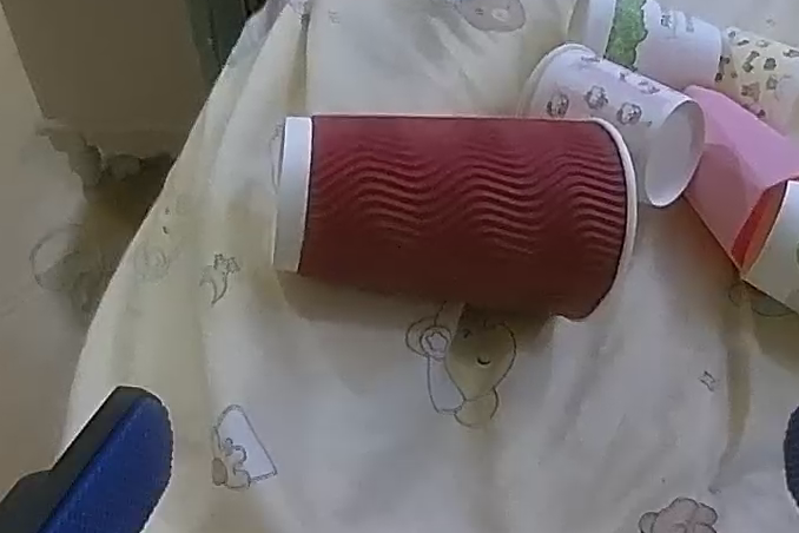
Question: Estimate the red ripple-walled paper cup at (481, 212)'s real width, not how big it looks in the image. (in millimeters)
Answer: It's about 69 millimeters across.

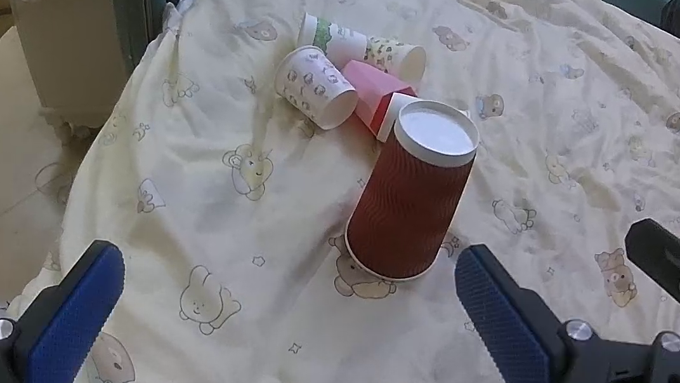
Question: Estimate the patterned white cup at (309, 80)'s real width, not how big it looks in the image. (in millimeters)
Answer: It's about 58 millimeters across.

